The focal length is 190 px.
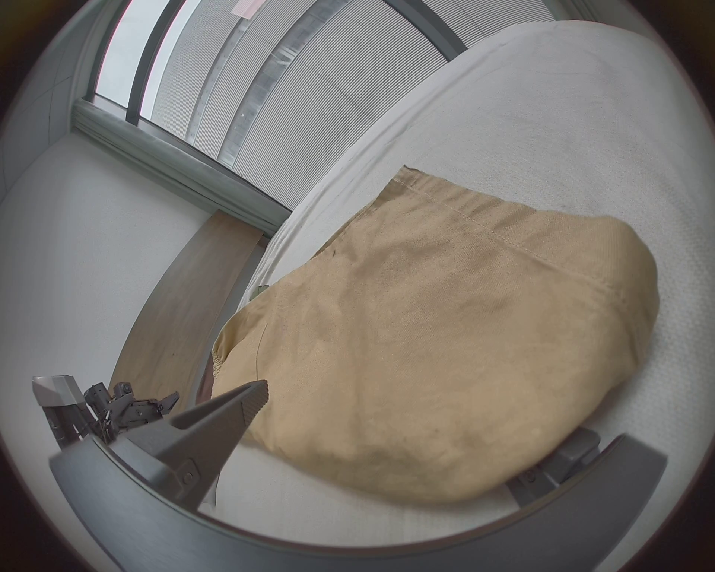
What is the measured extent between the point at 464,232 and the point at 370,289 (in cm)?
7.2

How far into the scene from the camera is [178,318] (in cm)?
75.6

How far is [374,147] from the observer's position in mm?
390

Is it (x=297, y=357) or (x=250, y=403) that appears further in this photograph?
(x=297, y=357)

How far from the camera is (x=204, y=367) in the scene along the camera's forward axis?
2.478ft

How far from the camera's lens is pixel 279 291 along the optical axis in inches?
9.84

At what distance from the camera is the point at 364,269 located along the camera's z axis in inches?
6.09

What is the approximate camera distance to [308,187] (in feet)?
3.770

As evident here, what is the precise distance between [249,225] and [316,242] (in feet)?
4.028

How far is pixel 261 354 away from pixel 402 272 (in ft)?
0.587

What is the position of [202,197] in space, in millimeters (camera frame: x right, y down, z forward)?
(-1051, -618, 1031)

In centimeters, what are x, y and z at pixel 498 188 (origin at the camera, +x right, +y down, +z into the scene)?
(9.1, -6.3, 9.7)

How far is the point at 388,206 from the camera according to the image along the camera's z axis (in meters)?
0.182

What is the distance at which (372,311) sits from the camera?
0.125 metres

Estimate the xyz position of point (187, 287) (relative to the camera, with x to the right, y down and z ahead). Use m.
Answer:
(-0.920, -0.001, 0.845)

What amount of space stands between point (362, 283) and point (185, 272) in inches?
47.55

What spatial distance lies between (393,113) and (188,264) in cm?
123.8

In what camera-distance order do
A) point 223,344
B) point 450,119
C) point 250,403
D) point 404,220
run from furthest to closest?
point 223,344 → point 450,119 → point 404,220 → point 250,403

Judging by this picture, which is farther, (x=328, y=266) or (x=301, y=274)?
(x=301, y=274)

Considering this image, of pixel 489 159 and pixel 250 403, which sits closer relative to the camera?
pixel 250 403

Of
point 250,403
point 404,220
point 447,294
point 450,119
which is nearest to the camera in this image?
point 250,403

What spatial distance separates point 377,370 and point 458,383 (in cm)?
4.2

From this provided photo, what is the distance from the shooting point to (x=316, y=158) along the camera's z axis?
40.09 inches
